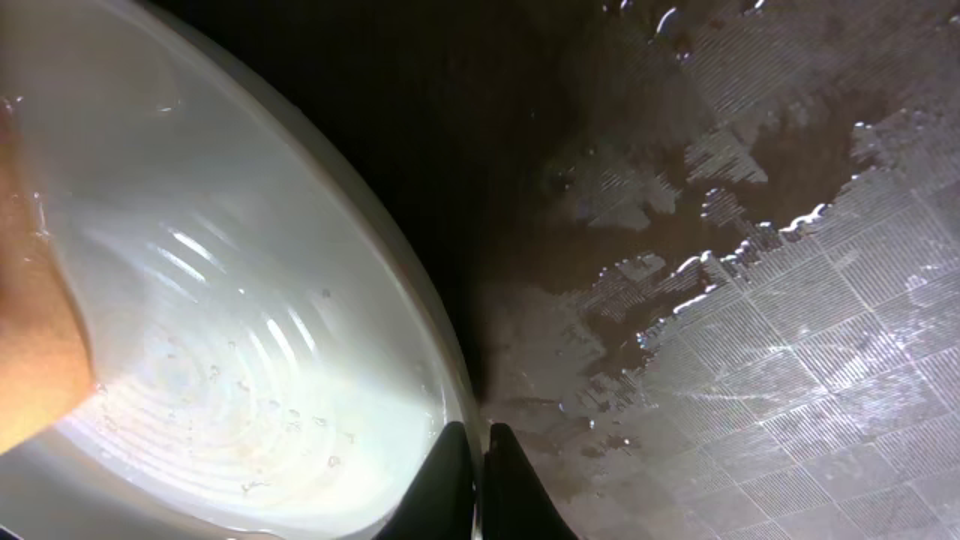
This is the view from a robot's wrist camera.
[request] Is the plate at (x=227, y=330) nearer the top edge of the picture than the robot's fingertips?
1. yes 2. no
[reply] 1
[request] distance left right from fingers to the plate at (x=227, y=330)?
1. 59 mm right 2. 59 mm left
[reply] 2
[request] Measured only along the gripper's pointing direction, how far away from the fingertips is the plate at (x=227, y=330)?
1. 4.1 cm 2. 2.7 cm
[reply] 2
